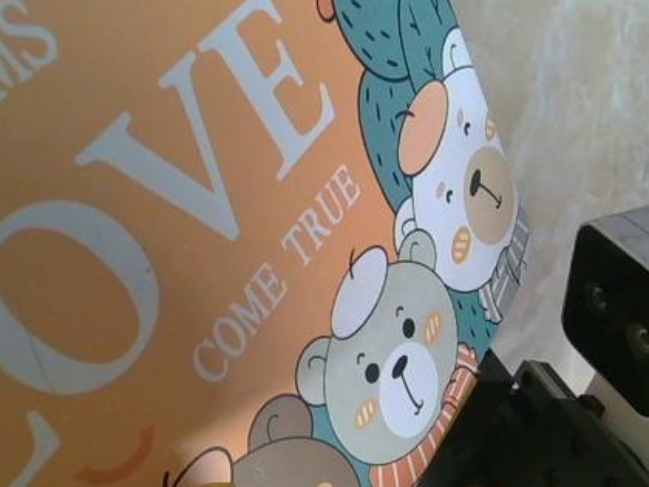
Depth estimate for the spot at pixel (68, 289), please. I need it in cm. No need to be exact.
Approximately 8 cm.

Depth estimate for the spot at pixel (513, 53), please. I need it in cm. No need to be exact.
Approximately 30 cm.

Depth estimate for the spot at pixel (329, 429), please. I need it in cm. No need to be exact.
Approximately 11 cm.

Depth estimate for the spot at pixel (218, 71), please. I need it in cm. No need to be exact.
Approximately 9 cm.

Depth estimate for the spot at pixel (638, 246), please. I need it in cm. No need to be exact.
Approximately 14 cm.

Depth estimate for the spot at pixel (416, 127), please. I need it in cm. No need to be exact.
Approximately 12 cm.

